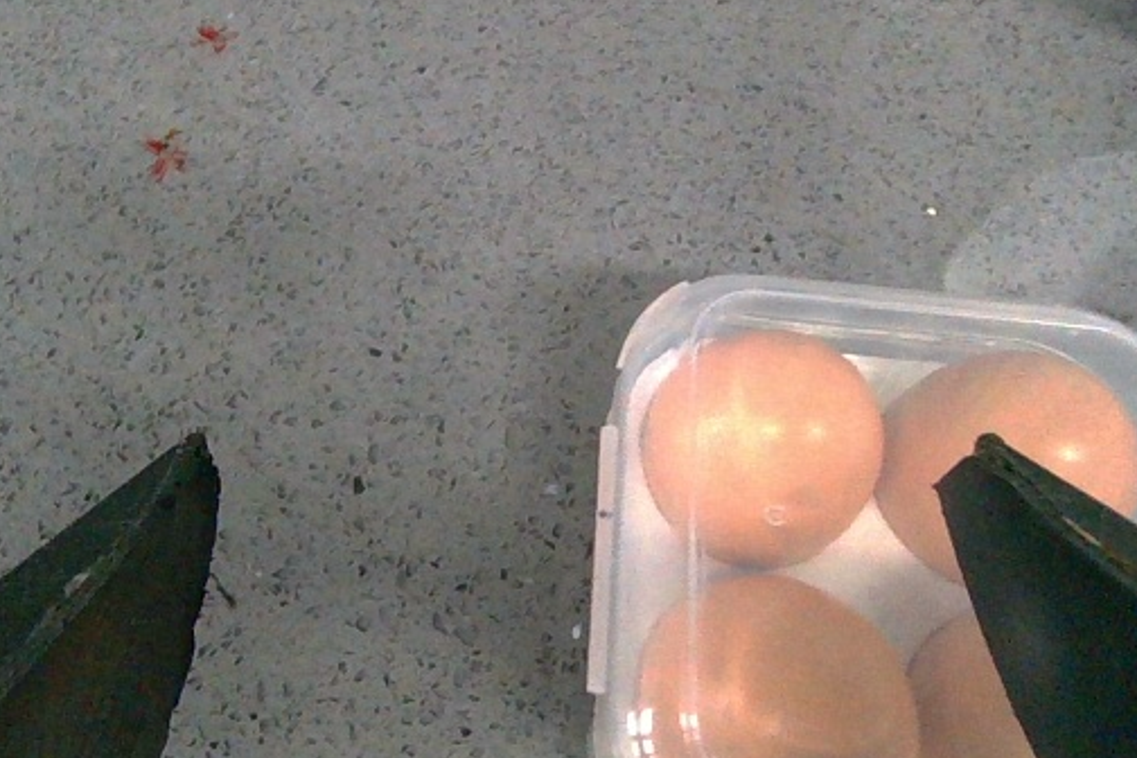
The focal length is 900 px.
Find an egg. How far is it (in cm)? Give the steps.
Position in the image: (761, 425)
Edges: (644, 447), (880, 447)
Apparent size = 880 - 644 = 236 px
Physical size ≈ 3.8 cm
Distance = focal length × physical size / apparent size = 900 × 3.8 / 236 = 14.5 cm
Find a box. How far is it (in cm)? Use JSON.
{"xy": [691, 316], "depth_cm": 15.7}
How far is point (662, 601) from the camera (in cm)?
13.6
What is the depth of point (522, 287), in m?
0.226
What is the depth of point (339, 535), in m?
0.190
